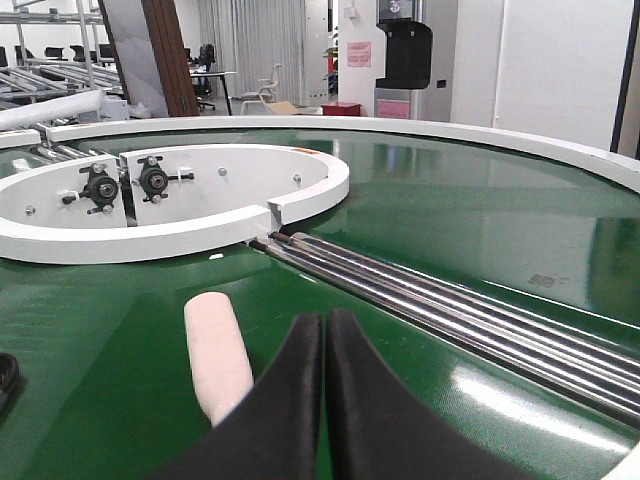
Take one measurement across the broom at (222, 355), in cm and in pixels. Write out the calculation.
Physical size ≈ 3.8 cm
Endpoints: (190, 364), (246, 350)
Size in pixels = √((246 - 190)² + (364 - 350)²) = 58 px
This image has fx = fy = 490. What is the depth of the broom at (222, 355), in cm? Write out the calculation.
Distance = focal length × physical size / size in pixels = 490 × 3.8 / 58 = 32.1 cm
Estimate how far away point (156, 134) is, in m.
1.614
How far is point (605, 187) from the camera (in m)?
0.899
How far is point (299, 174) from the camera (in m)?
1.077
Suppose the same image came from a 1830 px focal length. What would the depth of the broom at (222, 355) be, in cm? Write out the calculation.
Distance = focal length × physical size / size in pixels = 1830 × 3.8 / 58 = 119.9 cm
